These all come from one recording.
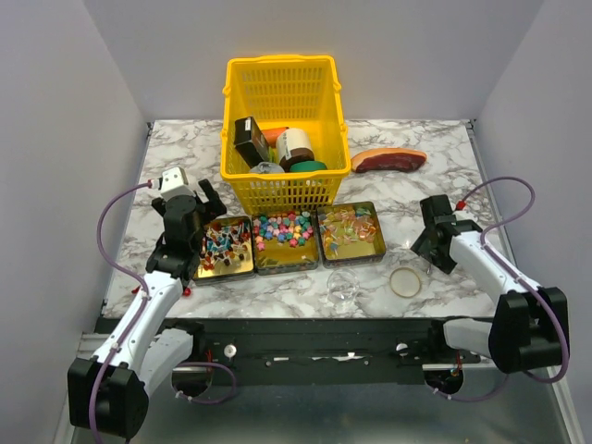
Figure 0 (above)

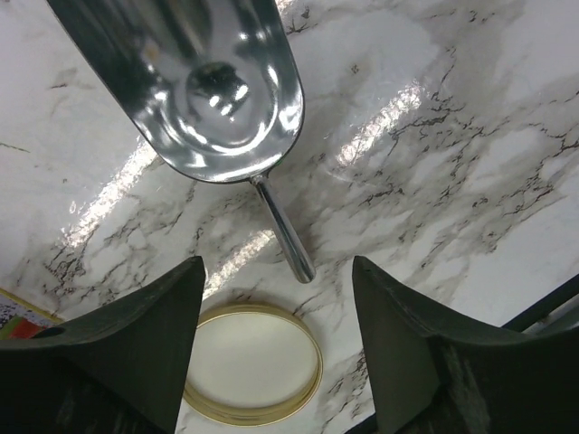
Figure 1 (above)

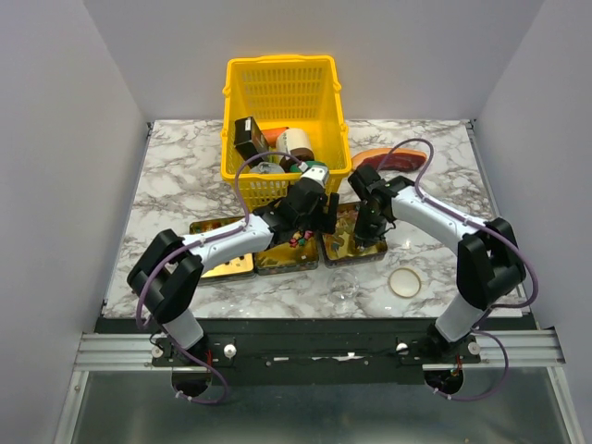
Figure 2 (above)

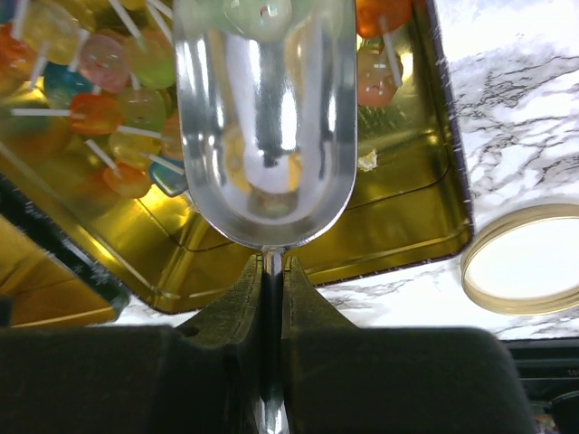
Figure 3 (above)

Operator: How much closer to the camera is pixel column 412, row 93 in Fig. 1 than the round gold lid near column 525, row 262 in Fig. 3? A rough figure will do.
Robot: 5 centimetres
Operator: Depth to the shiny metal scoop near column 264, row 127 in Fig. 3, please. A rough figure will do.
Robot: around 12 centimetres
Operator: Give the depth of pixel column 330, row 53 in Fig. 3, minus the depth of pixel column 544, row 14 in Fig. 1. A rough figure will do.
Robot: -4 centimetres
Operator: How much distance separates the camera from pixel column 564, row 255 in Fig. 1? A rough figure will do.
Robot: around 20 centimetres
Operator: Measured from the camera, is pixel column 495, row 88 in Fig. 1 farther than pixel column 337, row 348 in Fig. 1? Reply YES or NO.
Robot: NO
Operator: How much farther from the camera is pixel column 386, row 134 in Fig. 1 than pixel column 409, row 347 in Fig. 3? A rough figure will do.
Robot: 14 centimetres
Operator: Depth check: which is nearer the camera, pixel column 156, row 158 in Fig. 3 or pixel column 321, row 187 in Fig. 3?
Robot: pixel column 321, row 187 in Fig. 3
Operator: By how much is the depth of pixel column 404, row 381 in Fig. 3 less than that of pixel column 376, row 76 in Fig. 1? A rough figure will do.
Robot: 13 centimetres
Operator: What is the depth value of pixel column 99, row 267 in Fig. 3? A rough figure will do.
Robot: around 19 centimetres
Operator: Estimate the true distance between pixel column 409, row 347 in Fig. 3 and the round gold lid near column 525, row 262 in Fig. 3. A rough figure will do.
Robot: around 22 centimetres
